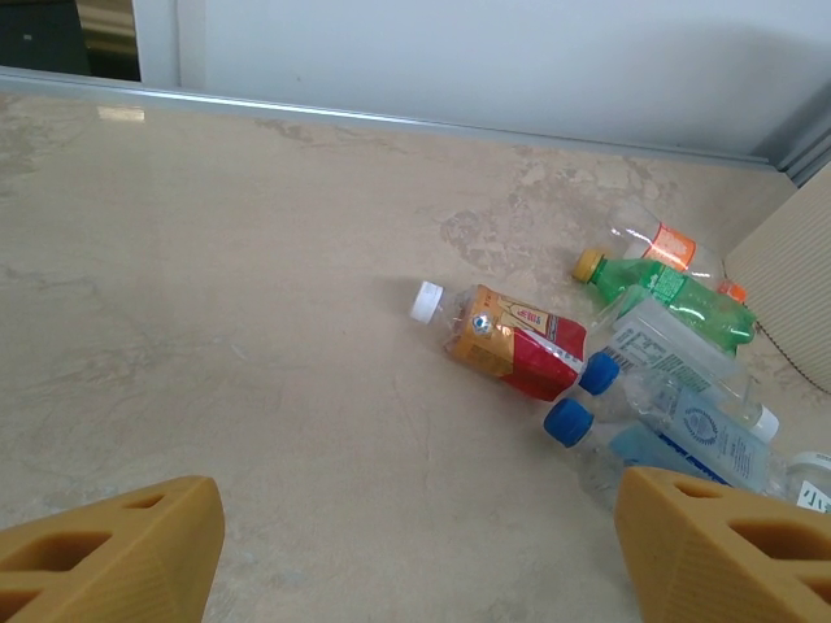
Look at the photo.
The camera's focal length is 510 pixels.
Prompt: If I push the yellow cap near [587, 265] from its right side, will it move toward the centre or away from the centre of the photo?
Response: Toward the centre

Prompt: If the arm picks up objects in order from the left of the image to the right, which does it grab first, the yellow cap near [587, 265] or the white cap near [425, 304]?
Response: The white cap

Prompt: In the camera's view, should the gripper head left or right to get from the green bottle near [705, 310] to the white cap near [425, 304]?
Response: Left

